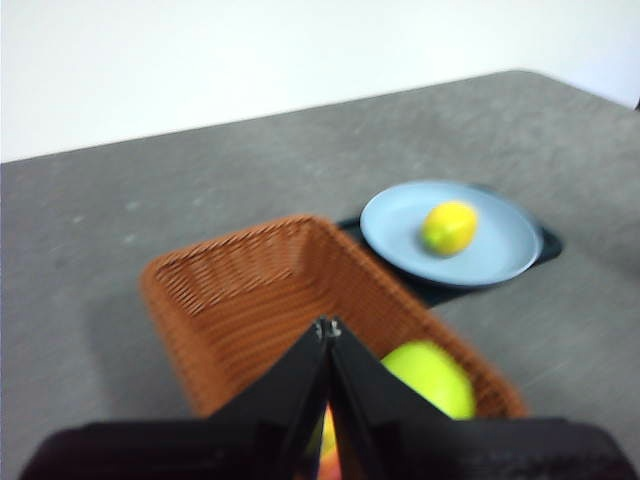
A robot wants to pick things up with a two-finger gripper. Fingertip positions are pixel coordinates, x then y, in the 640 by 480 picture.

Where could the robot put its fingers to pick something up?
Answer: [[413, 227], [482, 243]]

